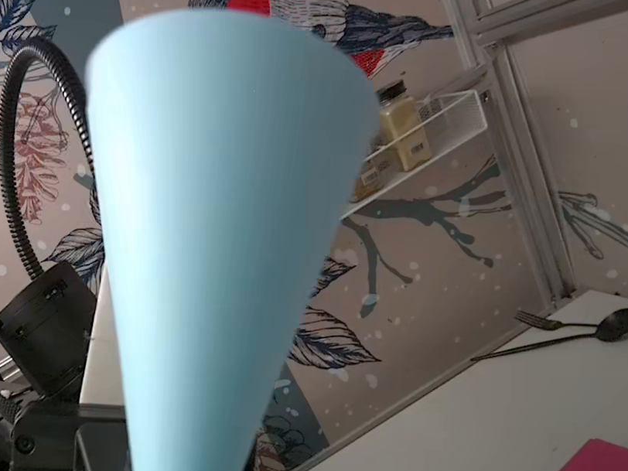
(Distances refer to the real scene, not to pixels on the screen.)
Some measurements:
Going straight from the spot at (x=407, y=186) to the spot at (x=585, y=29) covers 27 cm.
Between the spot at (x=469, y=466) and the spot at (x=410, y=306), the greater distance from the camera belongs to the spot at (x=410, y=306).
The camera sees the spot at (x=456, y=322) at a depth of 98 cm.
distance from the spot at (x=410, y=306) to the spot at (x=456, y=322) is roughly 9 cm
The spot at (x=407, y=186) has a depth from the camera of 92 cm.
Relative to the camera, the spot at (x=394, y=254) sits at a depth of 92 cm.
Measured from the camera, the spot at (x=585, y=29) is 83 cm away.
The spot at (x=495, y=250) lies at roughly 99 cm from the camera.
